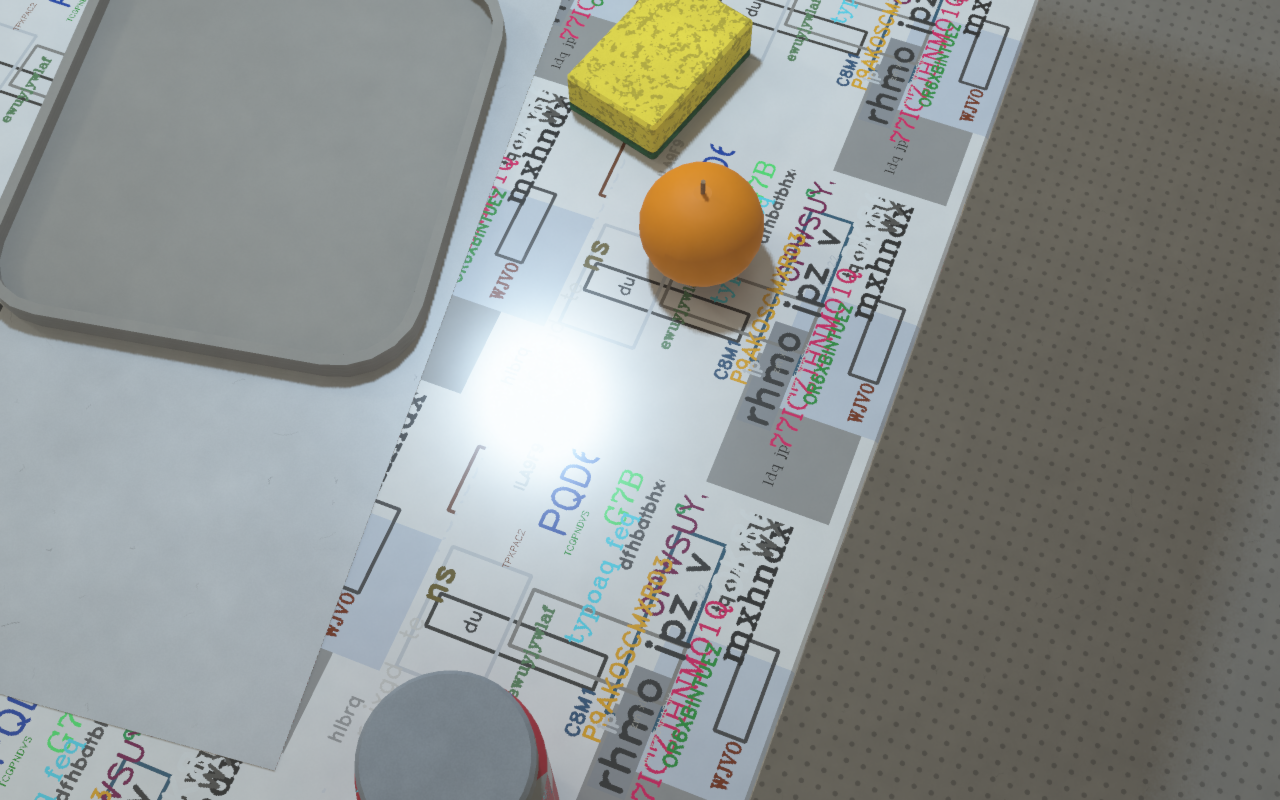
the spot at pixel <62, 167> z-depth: 905 mm.
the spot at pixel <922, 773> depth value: 1500 mm.
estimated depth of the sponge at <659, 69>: 896 mm.
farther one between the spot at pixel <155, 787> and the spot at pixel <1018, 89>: The spot at pixel <1018, 89>.
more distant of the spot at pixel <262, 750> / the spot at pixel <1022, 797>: The spot at pixel <1022, 797>.
